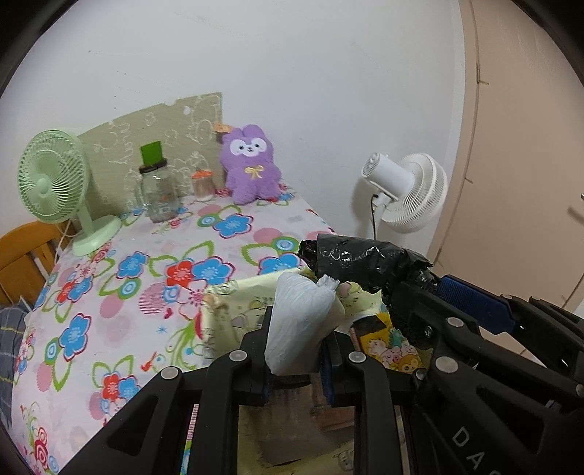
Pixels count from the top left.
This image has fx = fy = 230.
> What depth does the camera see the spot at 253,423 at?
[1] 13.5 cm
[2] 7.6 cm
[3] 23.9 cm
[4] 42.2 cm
1
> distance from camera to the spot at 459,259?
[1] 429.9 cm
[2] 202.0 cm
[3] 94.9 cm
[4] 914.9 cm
3
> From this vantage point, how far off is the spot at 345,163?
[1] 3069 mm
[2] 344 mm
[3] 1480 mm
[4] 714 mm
4
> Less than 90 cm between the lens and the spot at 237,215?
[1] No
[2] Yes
2
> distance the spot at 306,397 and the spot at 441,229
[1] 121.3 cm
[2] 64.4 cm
1
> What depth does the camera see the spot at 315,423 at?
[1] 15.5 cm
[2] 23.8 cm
1
